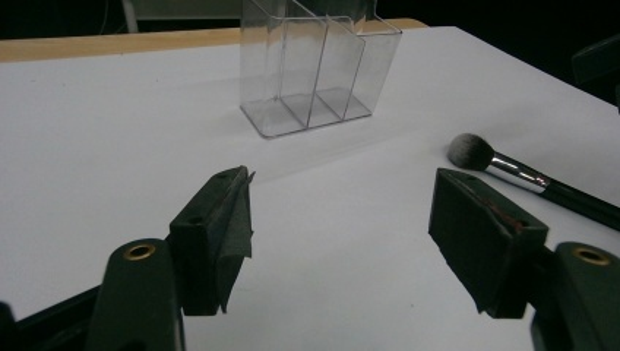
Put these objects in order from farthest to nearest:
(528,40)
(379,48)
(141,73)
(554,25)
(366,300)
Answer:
(528,40) → (554,25) → (141,73) → (379,48) → (366,300)

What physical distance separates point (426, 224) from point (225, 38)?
0.379 meters

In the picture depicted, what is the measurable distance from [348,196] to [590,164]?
0.953 feet

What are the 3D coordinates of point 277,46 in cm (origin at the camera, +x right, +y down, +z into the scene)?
(-2.3, -9.1, 22.2)

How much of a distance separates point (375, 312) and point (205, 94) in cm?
24.7

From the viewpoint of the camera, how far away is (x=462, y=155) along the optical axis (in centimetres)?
28.7

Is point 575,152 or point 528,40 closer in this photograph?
point 575,152

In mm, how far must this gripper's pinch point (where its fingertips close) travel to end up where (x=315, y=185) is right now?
134

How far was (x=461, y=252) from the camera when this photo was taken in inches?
3.27

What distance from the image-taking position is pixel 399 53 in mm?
475

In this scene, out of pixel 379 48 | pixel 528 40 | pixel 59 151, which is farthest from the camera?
pixel 528 40

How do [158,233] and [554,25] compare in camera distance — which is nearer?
[158,233]

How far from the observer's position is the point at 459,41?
56.3 centimetres

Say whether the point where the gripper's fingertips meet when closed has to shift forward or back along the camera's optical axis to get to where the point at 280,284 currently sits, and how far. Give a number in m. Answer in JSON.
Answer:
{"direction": "forward", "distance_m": 0.070}

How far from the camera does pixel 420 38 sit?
0.537 m

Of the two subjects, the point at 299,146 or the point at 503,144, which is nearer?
the point at 299,146

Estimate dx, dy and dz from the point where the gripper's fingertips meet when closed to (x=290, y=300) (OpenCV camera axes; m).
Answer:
(-0.021, 0.062, 0.064)

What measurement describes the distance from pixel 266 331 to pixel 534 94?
0.485 metres

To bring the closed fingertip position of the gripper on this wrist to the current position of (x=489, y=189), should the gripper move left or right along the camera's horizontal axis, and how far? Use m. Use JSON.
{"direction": "right", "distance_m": 0.038}

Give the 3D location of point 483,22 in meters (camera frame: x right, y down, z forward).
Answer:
(0.397, -0.352, 0.723)

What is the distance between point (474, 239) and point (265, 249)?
143 millimetres

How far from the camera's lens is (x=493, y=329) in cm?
18.6

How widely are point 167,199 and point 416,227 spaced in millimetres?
177

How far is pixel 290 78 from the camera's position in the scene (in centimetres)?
24.2

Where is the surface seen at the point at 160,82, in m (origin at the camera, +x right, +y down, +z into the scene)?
(-0.148, -0.092, 0.312)

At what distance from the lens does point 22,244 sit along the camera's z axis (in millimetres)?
173

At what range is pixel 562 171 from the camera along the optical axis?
321mm
